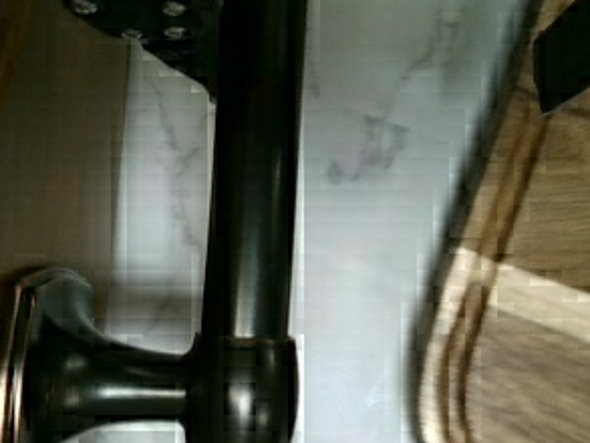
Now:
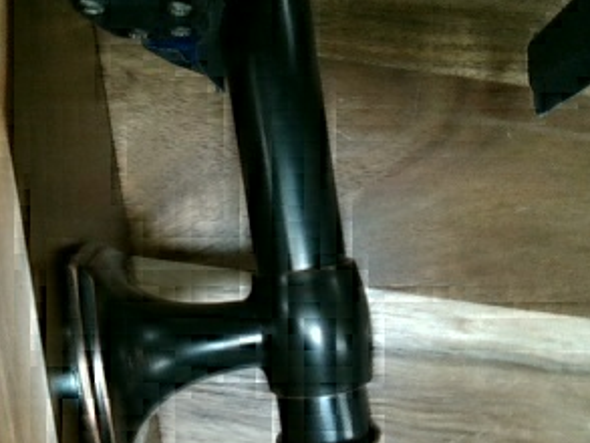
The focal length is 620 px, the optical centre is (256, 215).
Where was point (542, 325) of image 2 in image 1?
out of view
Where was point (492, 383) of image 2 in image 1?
out of view
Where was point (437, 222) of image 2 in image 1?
out of view
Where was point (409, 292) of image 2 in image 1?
out of view
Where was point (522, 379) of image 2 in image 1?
out of view
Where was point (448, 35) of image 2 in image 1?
out of view
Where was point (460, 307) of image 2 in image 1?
out of view
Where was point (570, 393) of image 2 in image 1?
out of view
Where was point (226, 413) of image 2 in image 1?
out of view
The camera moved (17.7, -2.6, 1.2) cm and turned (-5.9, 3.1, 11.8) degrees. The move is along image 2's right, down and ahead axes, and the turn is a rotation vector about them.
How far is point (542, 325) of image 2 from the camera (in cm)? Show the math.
Same point in image 1: out of view, so can't triangulate
Depth ≈ 20.6 cm
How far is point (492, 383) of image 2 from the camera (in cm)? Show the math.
Same point in image 1: out of view, so can't triangulate
Depth ≈ 20.7 cm
